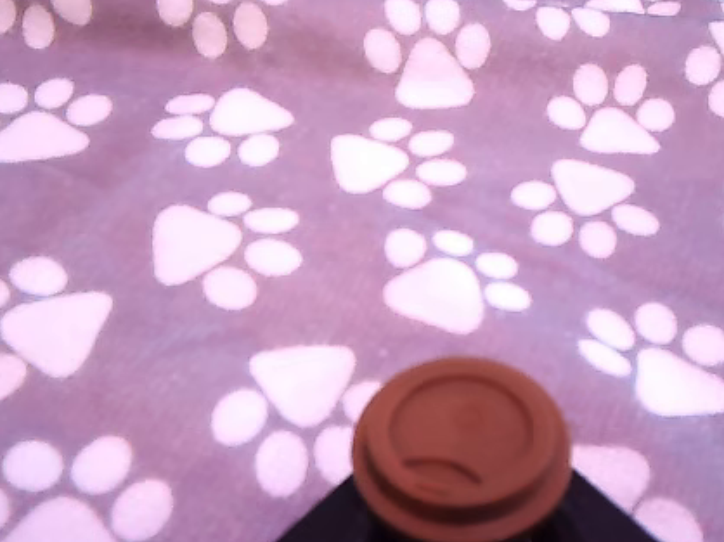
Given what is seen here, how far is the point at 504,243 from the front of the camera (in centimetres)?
17.3

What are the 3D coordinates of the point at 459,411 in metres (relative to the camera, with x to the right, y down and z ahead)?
(0.014, 0.020, 0.109)

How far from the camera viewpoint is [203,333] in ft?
0.506

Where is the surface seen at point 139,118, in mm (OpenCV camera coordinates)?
(-53, -37, 195)

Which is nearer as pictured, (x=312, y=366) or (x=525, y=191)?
(x=312, y=366)

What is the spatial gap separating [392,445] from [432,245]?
7.4 cm

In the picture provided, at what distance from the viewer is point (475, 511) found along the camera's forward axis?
0.096m

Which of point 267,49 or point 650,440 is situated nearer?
point 650,440

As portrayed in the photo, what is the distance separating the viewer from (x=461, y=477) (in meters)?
0.103

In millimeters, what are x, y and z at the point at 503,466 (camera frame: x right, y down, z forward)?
(18, 26, 101)

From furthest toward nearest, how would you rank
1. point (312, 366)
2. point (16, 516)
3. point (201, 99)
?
point (201, 99) → point (312, 366) → point (16, 516)

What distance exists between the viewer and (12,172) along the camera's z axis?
0.181 meters

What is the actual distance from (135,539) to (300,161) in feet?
0.308

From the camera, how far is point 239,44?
0.209m

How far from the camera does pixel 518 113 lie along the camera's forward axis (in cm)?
20.4

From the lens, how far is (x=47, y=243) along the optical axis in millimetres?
168

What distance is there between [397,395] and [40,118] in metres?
0.127

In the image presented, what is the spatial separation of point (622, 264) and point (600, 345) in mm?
25

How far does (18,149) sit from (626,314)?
0.458ft

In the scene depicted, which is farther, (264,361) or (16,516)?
(264,361)

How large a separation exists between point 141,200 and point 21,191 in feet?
0.082

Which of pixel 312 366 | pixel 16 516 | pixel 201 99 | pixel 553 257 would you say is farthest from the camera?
pixel 201 99

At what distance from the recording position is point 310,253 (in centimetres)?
16.9
